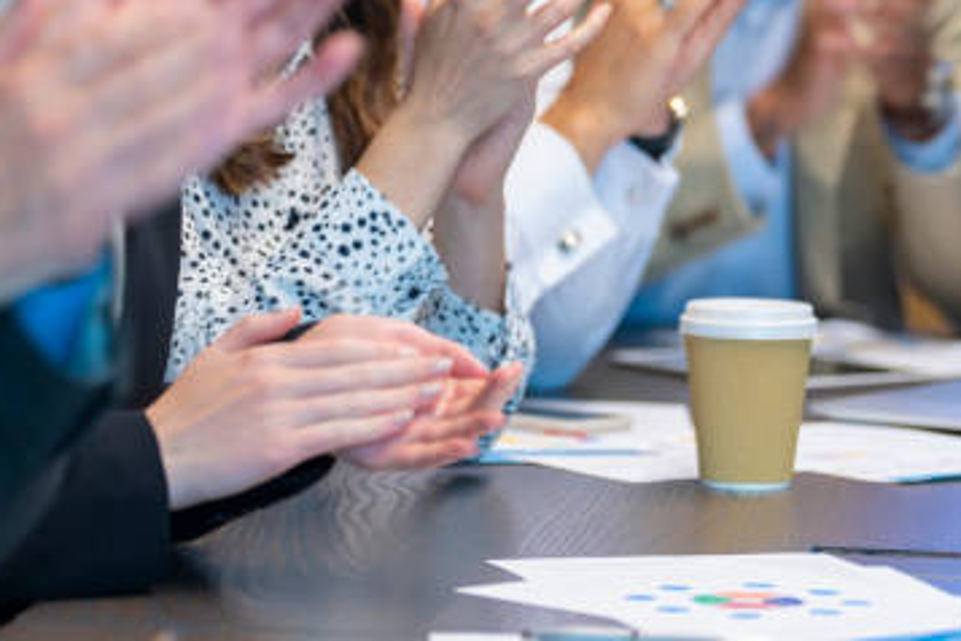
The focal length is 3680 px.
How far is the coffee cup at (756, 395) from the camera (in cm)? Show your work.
Edge pixels: (745, 297), (745, 492)
Real size ≈ 11.1 cm
Size in pixels = 492 − 297 = 195 px
Distance = focal length × real size ÷ size in pixels = 3680 × 11.1 ÷ 195 = 209.5 cm
